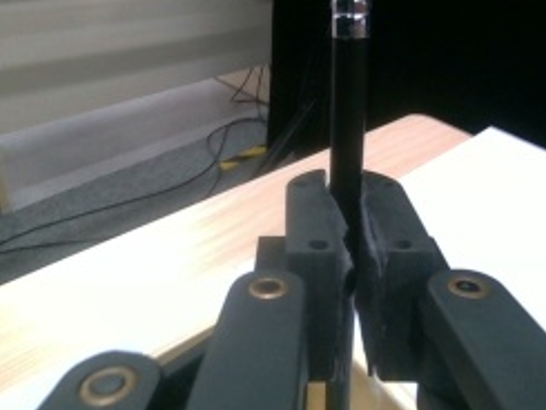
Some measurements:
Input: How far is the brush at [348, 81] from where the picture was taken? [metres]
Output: 0.087 metres.
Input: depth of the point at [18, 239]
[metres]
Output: 1.333 metres.
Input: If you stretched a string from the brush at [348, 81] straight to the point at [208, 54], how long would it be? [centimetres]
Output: 162.4 centimetres.
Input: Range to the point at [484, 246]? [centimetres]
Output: 39.1 centimetres.
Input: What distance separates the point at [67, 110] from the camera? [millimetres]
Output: 1358 millimetres.
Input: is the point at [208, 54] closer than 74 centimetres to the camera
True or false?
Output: False.
